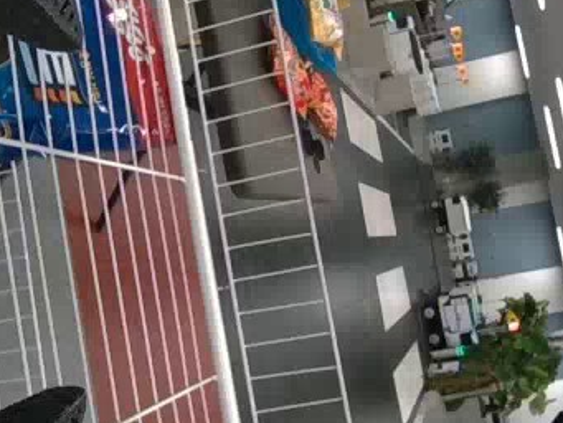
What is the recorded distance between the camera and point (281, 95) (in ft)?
4.927

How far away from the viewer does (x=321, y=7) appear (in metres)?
1.626

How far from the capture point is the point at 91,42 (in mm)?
516

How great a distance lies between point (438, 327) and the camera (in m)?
7.277

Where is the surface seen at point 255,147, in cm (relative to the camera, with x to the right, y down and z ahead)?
(-5.0, -12.8, 132.1)

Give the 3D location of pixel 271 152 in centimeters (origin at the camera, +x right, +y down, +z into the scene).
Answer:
(-1.8, -12.6, 140.9)

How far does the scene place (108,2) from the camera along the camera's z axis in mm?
529

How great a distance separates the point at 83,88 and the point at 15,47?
0.055m

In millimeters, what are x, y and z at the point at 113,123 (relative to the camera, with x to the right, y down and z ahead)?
(-131, -70, 527)

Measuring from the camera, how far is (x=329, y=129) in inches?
66.59

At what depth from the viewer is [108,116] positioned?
0.525 m

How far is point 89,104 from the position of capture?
0.513 metres

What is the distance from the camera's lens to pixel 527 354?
687.5cm
